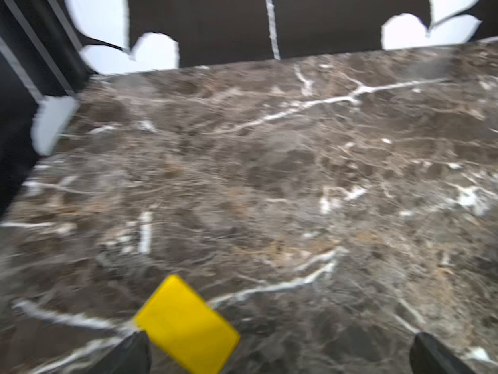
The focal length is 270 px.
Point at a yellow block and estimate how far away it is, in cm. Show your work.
Pixel: (186, 333)
Edge pixels: (150, 296), (227, 361)
Apparent span = √((227 − 150)² + (361 − 296)²) = 101 px
Real span ≈ 5.8 cm
Depth = focal length × real span ÷ apparent span = 270 × 5.8 ÷ 101 = 15.5 cm
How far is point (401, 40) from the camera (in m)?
0.397
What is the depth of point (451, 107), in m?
0.290
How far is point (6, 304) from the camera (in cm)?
19.0
